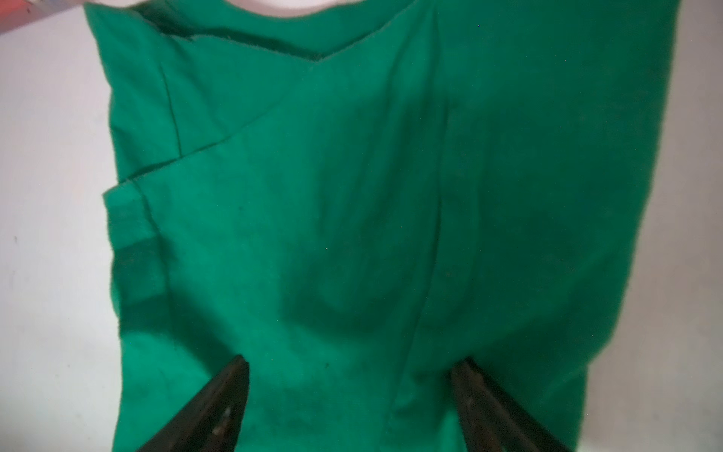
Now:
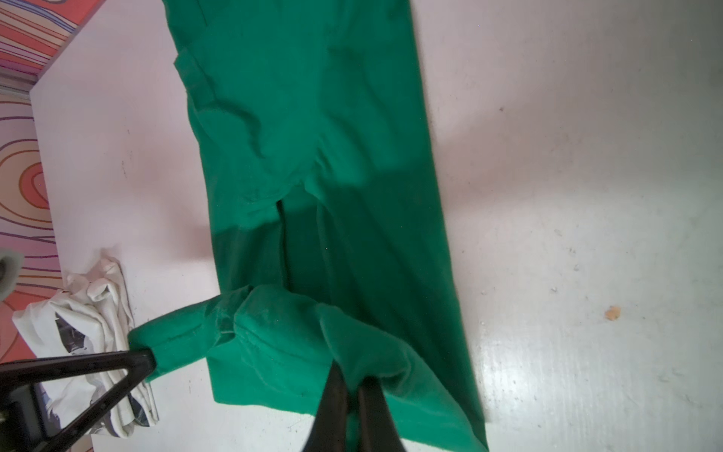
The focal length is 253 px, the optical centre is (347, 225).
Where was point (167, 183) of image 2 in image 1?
[60, 361]
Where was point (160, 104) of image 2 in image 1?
[75, 236]
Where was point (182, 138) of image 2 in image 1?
[99, 314]
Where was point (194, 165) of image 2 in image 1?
[110, 369]
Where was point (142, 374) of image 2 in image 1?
moved
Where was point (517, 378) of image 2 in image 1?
out of view
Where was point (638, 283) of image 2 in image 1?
out of view
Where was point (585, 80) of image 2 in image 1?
out of view
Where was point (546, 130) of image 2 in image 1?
out of view
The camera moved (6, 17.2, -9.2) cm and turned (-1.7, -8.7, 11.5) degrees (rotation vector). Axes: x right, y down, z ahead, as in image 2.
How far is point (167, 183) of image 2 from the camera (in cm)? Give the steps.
Match in image 1: (60, 361)
Lens distortion: small, but non-square pixels can throw off triangulation
Estimated depth ≈ 30.7 cm
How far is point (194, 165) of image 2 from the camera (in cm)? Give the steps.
Match in image 1: (110, 369)
Lens distortion: small, but non-square pixels can throw off triangulation
Estimated depth ≈ 28.1 cm
